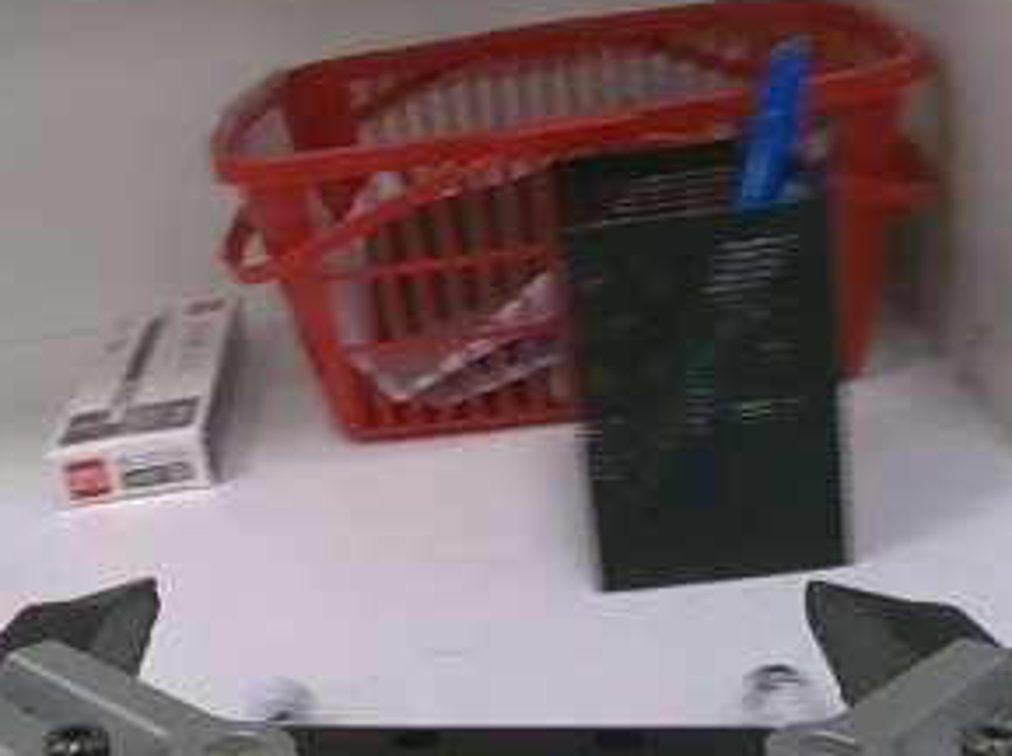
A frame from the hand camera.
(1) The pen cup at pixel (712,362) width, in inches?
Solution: 2.8 inches
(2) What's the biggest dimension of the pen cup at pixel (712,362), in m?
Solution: 0.130 meters
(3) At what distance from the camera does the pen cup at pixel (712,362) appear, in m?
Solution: 0.365 meters
